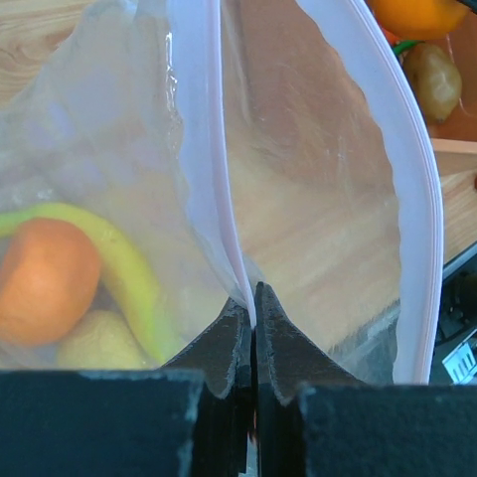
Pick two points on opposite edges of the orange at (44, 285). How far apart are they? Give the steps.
True size ~ 6.7 cm
Edges: (0, 267), (90, 304)
Size in the image = sqrt((90 - 0)**2 + (304 - 267)**2) = 97 px
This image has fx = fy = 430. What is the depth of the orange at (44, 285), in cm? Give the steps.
Distance from the camera = focal length * true size / size in the image = 430 * 6.7 / 97 = 29.7 cm
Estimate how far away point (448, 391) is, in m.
0.034
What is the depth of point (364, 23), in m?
0.125
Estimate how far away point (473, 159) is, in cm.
37.2
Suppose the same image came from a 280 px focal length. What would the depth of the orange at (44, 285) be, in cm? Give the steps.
Distance from the camera = focal length * true size / size in the image = 280 * 6.7 / 97 = 19.3 cm
